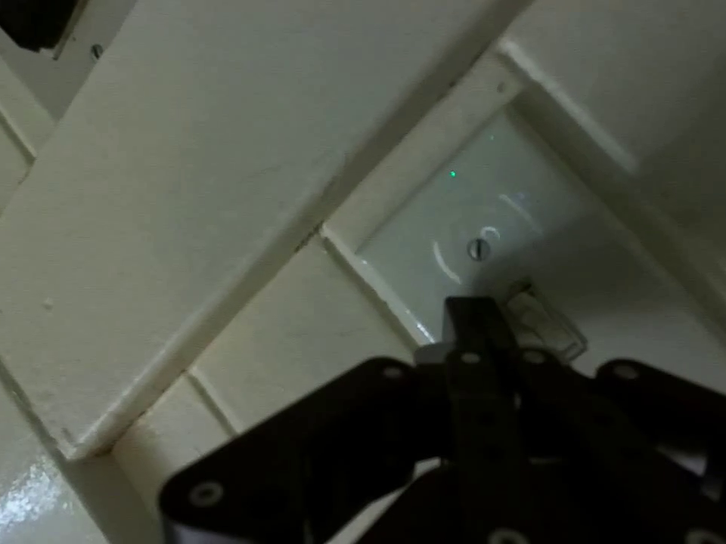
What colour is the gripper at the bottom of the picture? Black
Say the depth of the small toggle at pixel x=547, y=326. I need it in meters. 0.163
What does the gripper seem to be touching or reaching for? Its tip is at or very close to the small pale switch on the wall plate.
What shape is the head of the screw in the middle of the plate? The screw head is round, with a straight slot across it.
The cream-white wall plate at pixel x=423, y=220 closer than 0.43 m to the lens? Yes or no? yes
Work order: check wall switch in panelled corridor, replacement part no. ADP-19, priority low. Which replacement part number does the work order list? ADP-19
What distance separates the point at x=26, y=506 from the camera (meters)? 0.242
